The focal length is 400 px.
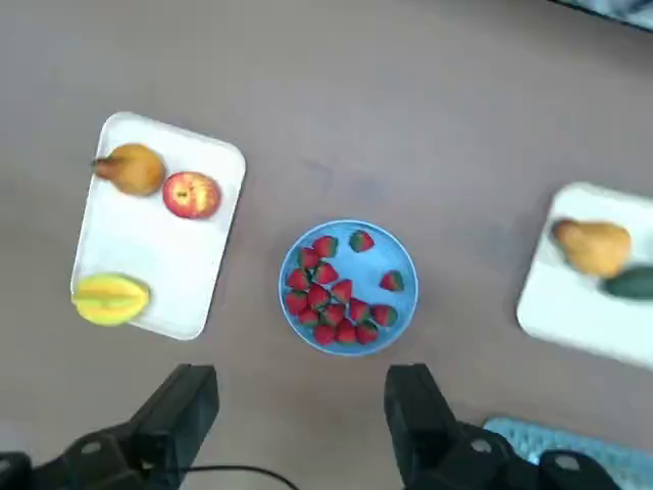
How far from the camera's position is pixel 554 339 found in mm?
572

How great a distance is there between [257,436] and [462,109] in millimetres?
582

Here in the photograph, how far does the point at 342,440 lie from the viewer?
2.036 feet

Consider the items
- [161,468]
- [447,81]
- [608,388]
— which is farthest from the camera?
[608,388]

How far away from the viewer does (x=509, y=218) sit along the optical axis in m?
0.555

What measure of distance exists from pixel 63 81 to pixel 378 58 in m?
0.458

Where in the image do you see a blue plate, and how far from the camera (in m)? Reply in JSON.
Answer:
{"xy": [406, 312], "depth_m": 0.561}

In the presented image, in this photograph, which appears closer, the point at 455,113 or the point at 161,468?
the point at 161,468

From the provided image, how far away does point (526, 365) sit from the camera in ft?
1.911

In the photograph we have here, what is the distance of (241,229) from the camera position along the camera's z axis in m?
0.586

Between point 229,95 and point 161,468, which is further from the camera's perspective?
point 229,95

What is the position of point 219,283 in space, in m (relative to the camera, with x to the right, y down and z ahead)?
(-0.167, 0.052, 0.599)

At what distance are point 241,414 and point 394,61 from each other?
57.6 centimetres

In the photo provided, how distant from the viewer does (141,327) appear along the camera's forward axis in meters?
0.619

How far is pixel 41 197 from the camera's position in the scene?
1.974 ft

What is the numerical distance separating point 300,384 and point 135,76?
1.704 feet

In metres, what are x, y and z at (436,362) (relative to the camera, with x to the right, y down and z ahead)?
(0.160, 0.171, 0.592)

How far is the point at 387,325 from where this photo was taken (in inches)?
22.02
